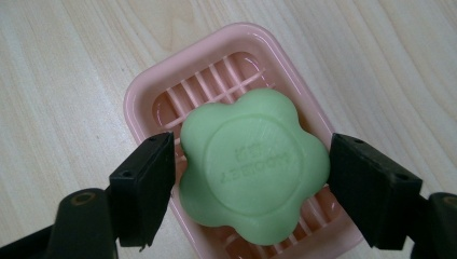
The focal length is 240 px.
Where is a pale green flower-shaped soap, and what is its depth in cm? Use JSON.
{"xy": [259, 163], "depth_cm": 9.1}
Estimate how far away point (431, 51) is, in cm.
14.8
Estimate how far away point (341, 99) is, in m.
0.146
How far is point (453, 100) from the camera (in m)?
0.145
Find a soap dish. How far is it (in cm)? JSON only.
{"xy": [237, 62], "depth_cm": 12.4}
